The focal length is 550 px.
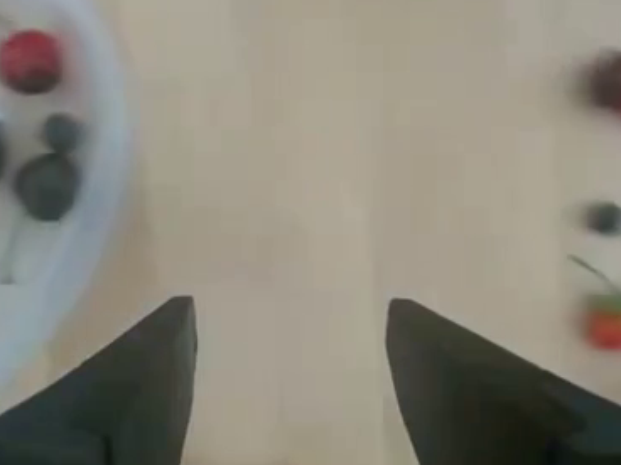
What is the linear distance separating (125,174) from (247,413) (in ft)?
0.38

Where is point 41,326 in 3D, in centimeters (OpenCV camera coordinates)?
(-11.1, 3.9, 21.5)

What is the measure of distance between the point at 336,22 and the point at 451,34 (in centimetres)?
5.2

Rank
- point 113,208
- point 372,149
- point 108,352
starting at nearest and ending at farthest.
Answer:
point 108,352 < point 113,208 < point 372,149

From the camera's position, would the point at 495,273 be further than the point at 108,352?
Yes

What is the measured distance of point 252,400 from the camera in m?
0.24

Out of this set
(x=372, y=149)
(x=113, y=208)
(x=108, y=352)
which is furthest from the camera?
(x=372, y=149)

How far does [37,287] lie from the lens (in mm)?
214

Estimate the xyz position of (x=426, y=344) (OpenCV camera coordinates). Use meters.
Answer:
(0.018, 0.018, 0.089)

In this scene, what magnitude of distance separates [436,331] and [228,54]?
0.17 m

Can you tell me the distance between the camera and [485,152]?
259mm

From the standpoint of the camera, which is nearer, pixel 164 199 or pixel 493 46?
pixel 164 199

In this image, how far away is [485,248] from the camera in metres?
0.26

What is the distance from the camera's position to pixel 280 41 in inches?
9.12

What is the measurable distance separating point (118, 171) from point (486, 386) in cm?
18.3

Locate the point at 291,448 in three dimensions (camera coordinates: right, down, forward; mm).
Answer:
(-9, 98, 247)

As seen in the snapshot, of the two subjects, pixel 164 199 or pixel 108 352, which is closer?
pixel 108 352

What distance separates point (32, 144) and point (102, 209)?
3.7 centimetres

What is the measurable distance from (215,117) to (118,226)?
2.38 inches

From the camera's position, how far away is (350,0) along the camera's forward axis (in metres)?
0.24

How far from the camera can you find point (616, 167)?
27.7cm

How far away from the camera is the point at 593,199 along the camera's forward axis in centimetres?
27.5

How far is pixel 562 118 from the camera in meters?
0.27
